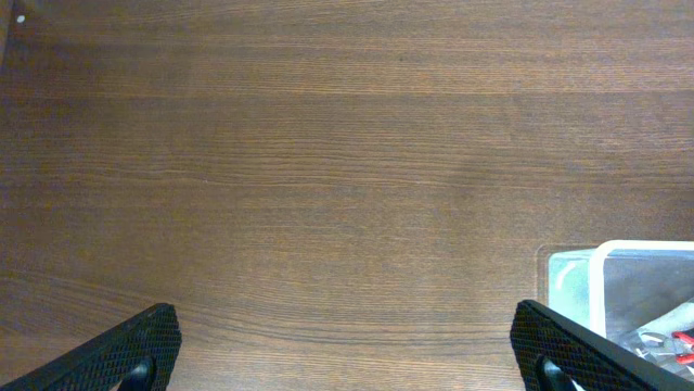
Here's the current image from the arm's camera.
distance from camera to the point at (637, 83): 37.5 centimetres
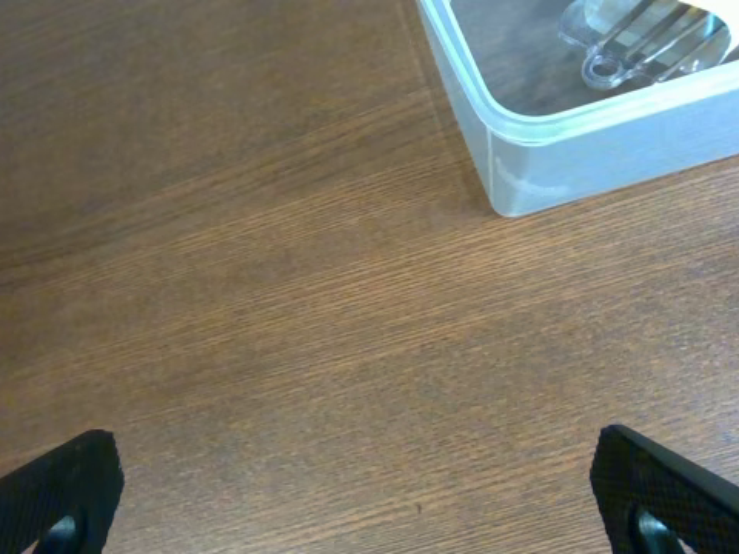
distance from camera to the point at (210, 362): 25.6 centimetres
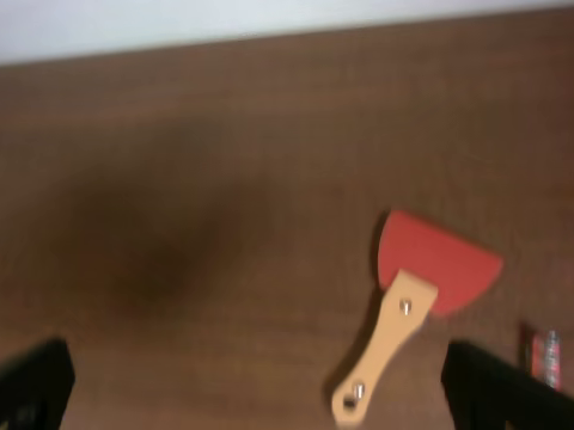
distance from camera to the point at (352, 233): 37.8 centimetres
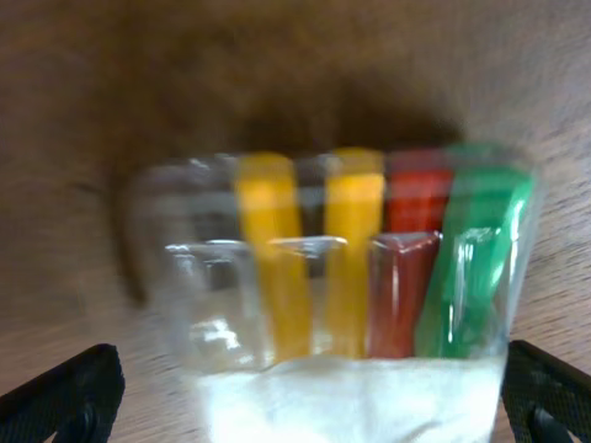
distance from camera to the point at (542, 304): 10.3 centimetres
